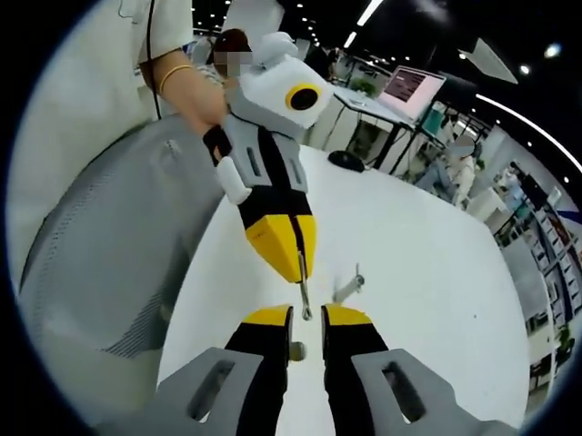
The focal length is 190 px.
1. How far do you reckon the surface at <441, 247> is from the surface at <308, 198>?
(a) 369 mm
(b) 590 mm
(a) 369 mm
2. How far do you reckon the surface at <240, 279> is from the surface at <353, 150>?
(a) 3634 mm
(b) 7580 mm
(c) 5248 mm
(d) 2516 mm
(d) 2516 mm
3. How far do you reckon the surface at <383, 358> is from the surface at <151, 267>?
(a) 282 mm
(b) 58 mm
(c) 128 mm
(a) 282 mm
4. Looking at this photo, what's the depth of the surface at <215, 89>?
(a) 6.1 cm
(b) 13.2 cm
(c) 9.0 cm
(b) 13.2 cm
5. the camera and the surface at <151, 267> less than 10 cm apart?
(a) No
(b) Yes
(a) No
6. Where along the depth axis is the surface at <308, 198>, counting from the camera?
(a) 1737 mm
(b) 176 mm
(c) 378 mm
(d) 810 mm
(c) 378 mm
